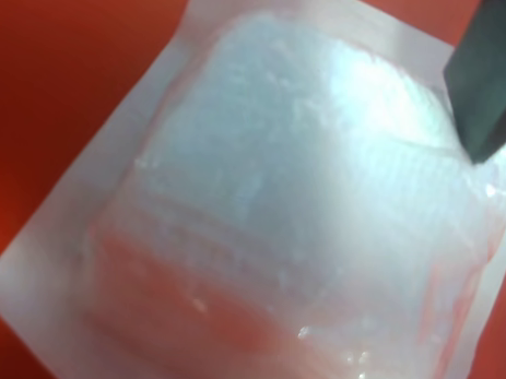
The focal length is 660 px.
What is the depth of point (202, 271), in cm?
8.5
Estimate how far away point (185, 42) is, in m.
0.129
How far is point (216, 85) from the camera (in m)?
0.093
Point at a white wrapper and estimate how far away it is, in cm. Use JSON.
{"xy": [254, 263], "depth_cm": 8.3}
